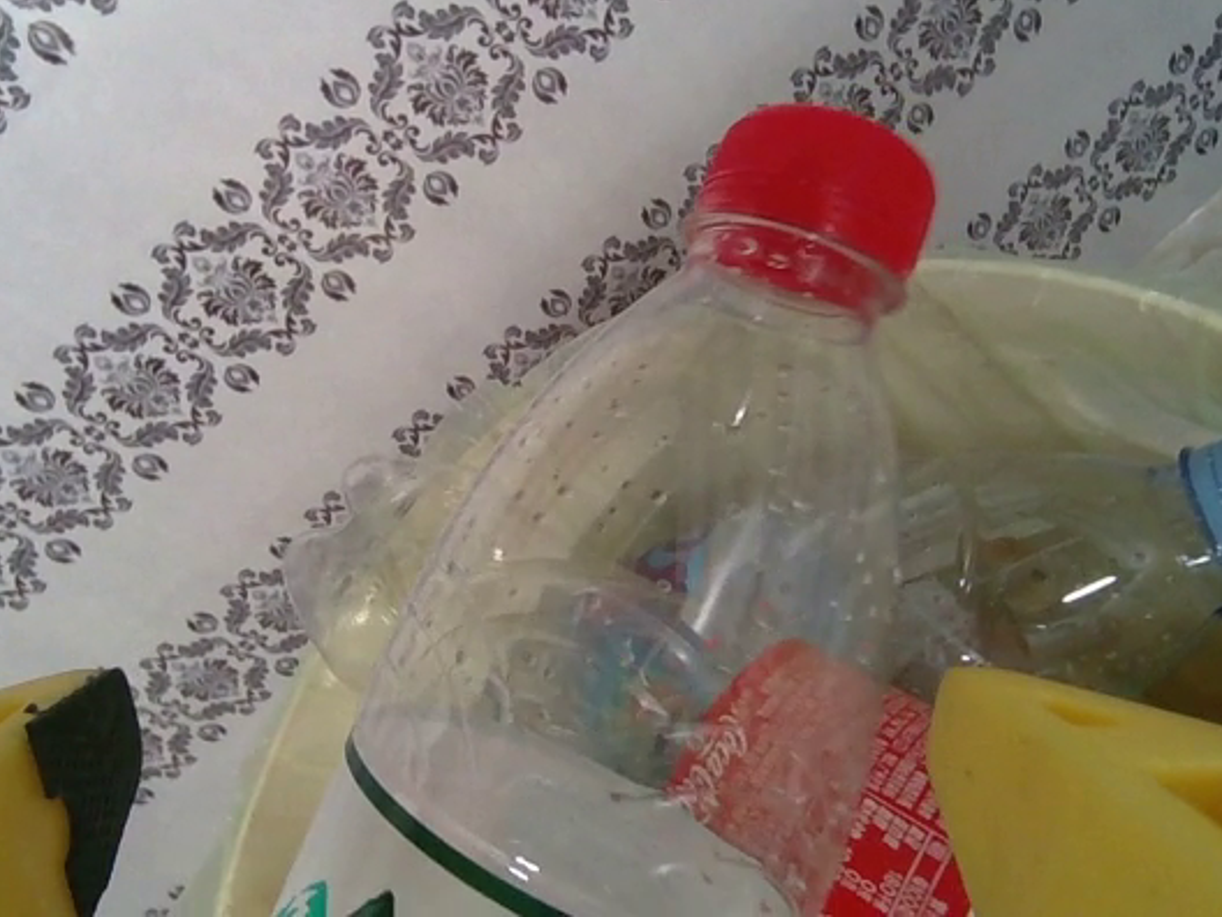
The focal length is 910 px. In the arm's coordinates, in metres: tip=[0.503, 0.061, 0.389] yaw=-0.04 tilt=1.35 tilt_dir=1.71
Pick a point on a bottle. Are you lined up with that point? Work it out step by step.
Bottle: at (1095, 568)
Spot straight below the gripper: (821, 881)
Error right in the image ~ 0.049 m
Error up in the image ~ 0.060 m
Image right, in the arm's axes = (cos(yaw), sin(yaw)) = (cos(-0.04), sin(-0.04)) = (0.999, -0.040)
Image up, in the arm's axes = (-sin(yaw), cos(yaw)) = (0.040, 0.999)
Move = error right * image right + error up * image up = 0.049 * (0.999, -0.040) + 0.060 * (0.040, 0.999) = (0.051, 0.058) m
Goal = tip + move = (0.503, 0.061) + (0.051, 0.058) = (0.554, 0.119) m
Length of the move = sqrt(0.051**2 + 0.058**2) = 0.077 m
Lined up (within 0.02 m)? 0.077 >= 0.02, so no
